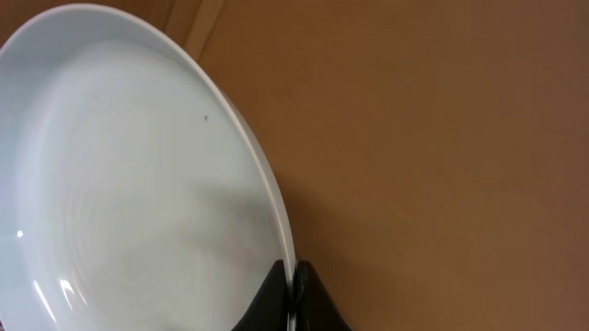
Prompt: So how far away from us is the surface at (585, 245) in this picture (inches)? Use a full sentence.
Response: The distance between the lens and the surface at (585, 245) is 9in.

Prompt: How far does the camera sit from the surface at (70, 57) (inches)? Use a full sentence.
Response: In this image, the depth of the surface at (70, 57) is roughly 5in.

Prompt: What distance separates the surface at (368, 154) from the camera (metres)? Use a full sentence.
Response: The distance between the lens and the surface at (368, 154) is 0.30m.

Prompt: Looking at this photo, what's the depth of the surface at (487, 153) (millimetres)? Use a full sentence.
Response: The distance from the camera to the surface at (487, 153) is 240mm.

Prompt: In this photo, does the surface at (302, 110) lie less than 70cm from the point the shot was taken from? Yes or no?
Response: Yes

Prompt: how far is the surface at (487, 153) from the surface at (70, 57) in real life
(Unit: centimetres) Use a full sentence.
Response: A string stretched from the surface at (70, 57) to the surface at (487, 153) would measure 28cm.

